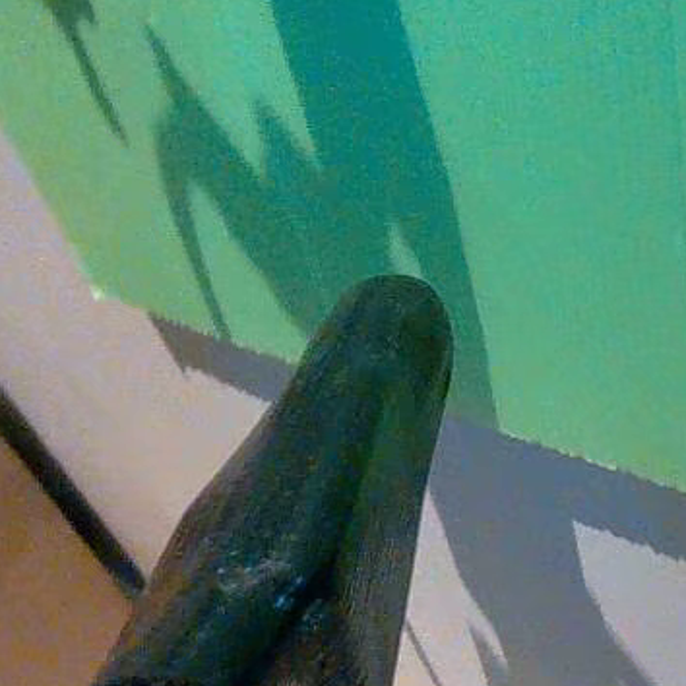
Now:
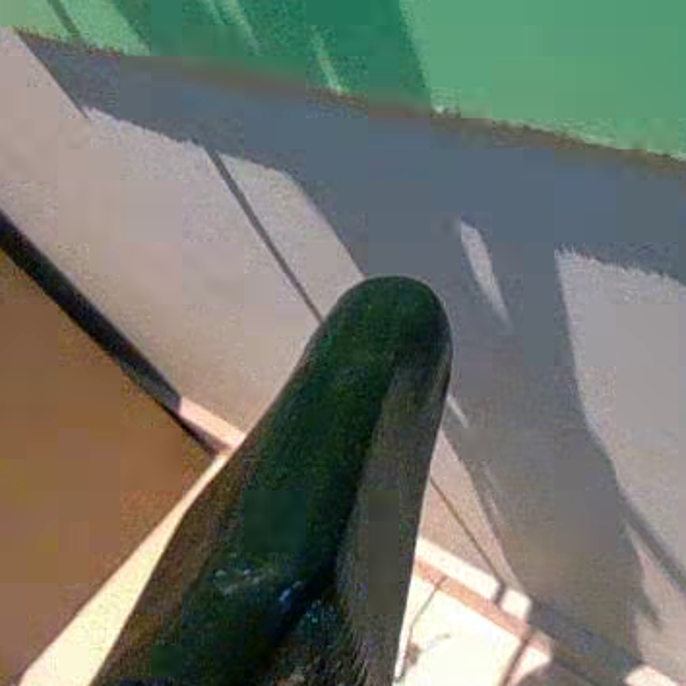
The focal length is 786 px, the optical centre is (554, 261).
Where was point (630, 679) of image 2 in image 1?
out of view
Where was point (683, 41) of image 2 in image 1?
out of view
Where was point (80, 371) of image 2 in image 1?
[61, 577]
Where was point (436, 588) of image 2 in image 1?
out of view
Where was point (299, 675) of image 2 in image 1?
on the gripper
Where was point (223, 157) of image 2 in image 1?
hidden
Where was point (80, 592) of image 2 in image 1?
out of view
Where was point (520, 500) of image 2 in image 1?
out of view
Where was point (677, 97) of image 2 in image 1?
out of view
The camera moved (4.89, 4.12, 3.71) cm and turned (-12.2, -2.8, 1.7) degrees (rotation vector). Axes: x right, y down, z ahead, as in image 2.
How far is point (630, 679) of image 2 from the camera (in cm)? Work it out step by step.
In image 1: out of view, so can't triangulate
Estimated depth ≈ 59.1 cm
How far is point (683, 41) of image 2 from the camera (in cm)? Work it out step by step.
In image 1: out of view, so can't triangulate
Estimated depth ≈ 12.3 cm
